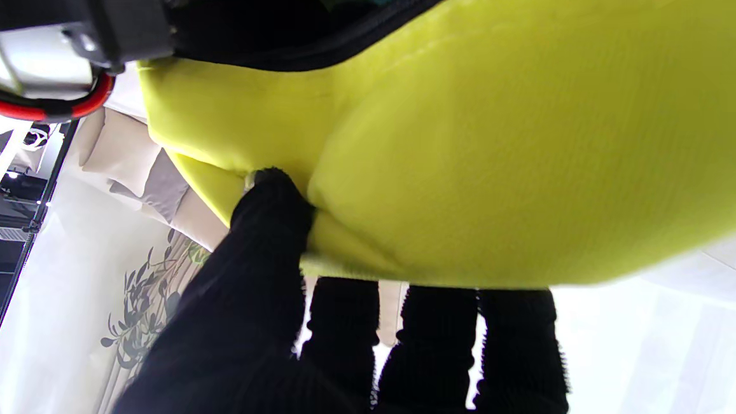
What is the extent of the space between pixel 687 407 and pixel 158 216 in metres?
0.972

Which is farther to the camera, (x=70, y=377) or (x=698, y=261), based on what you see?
(x=70, y=377)

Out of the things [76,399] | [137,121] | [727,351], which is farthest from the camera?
[137,121]

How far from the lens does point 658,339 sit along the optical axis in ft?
1.490

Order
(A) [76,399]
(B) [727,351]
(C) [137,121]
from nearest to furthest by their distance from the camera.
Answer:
(B) [727,351], (A) [76,399], (C) [137,121]

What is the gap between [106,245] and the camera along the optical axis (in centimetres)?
80.6

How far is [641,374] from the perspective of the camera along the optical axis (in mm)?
451

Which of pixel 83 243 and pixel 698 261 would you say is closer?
pixel 698 261

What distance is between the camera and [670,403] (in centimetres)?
44.0

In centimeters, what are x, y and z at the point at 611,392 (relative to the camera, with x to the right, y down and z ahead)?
(30.1, 23.0, 45.4)

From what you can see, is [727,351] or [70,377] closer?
[727,351]

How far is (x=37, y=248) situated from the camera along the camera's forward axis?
84.2 centimetres

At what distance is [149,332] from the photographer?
2.263 feet

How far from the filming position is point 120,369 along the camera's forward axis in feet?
2.265

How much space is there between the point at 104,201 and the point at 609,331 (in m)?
1.078

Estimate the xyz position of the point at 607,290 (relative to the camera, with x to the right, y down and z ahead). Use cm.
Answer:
(31.0, 10.9, 47.8)

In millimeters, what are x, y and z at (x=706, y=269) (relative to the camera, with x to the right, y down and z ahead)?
(409, 76, 452)

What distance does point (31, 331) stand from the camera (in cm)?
77.3

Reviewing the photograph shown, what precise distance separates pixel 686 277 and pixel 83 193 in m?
1.234

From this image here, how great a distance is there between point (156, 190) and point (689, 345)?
1.011 metres

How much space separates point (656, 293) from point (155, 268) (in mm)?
880

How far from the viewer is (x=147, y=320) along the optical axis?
0.698 metres

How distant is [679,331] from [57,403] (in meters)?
1.133
